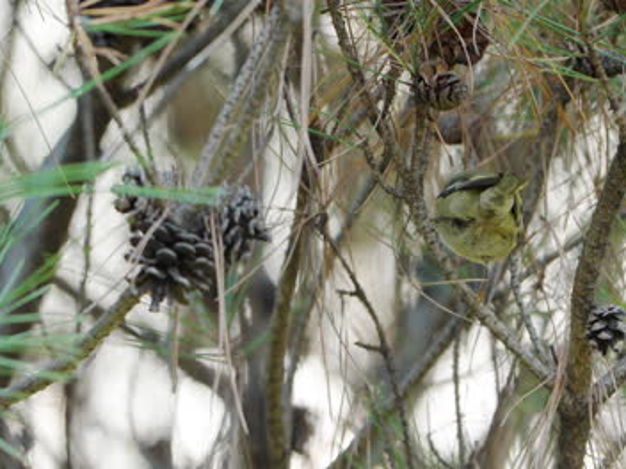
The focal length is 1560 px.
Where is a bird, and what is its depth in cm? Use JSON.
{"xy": [481, 214], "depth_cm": 86.5}
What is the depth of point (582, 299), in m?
0.79
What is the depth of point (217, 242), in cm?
75.1
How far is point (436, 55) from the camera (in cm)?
84.7
